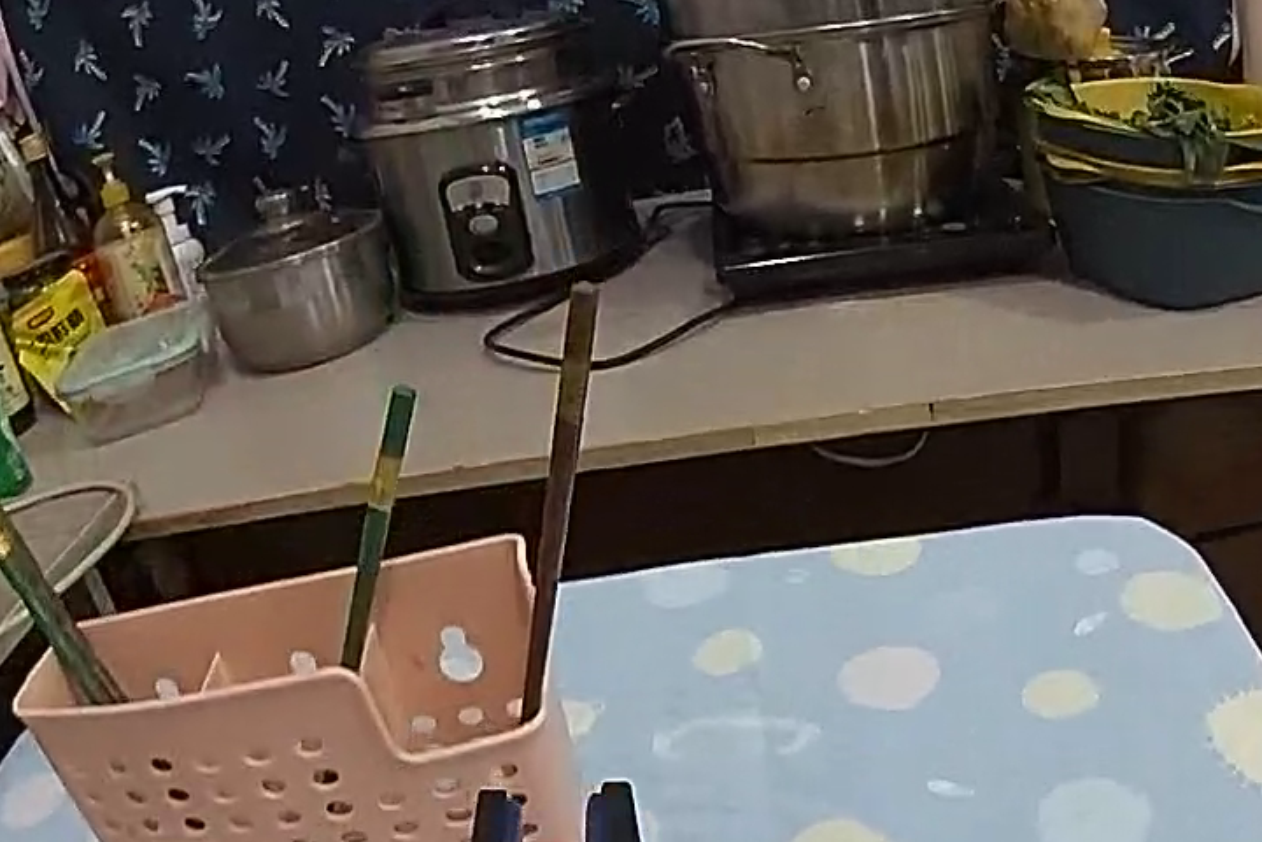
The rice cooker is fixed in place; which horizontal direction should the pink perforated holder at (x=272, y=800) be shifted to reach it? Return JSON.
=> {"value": "right"}
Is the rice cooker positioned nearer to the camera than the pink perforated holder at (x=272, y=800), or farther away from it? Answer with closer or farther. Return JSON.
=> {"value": "farther"}
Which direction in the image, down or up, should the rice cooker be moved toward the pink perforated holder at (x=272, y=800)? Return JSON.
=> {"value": "down"}
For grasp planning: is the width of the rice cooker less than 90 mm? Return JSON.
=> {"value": false}
